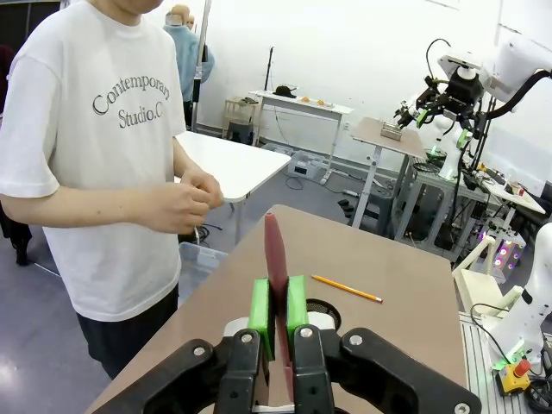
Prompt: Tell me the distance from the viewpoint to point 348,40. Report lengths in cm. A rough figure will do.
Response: 348cm

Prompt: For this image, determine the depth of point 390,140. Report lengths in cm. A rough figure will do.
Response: 240cm

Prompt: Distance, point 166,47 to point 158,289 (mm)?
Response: 523mm

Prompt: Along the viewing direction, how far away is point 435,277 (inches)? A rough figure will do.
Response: 31in

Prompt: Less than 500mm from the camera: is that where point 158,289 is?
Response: no

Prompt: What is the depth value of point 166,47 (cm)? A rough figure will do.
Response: 53cm

